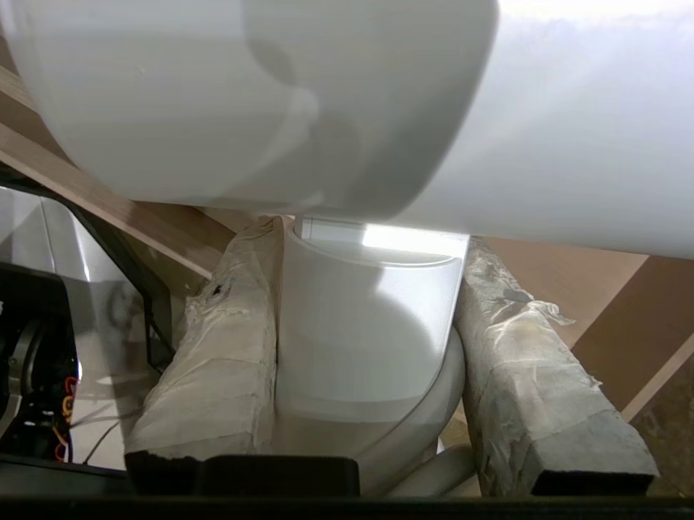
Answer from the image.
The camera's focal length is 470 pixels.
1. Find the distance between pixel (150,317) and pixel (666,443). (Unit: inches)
The estimated distance from pixel (666,443) to pixel (150,317) is 26.8 in.
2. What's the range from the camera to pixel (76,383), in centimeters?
In camera coordinates, pixel (76,383) has a depth of 62.4 cm.
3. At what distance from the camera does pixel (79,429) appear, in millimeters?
Pixel (79,429) is at a depth of 652 mm.
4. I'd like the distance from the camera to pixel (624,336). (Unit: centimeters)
Looking through the camera, pixel (624,336) is about 58.3 cm away.
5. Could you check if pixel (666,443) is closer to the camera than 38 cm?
no
